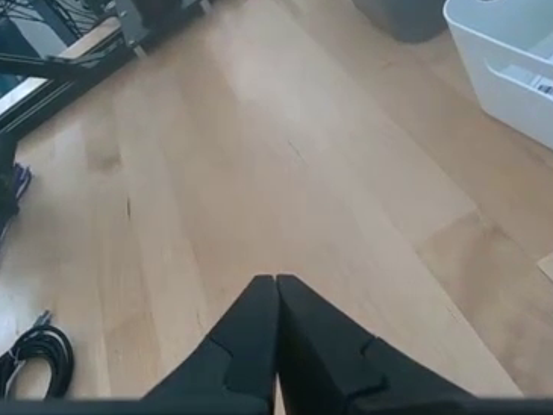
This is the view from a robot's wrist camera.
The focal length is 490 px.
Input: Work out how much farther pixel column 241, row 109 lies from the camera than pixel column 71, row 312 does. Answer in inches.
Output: 2.7
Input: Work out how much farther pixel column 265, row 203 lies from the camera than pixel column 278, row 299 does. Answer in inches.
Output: 11.9
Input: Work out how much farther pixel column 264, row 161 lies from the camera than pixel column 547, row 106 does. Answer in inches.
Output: 5.6
